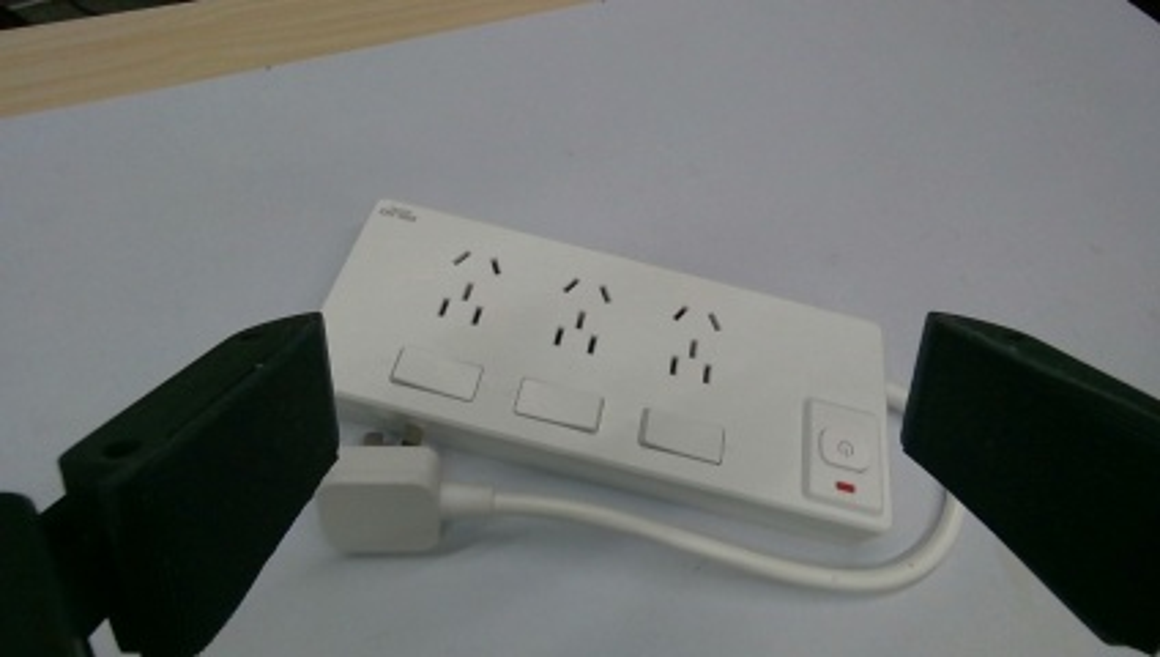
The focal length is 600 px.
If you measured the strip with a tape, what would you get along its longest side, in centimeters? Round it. 21 cm
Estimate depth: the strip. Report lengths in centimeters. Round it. 22 cm
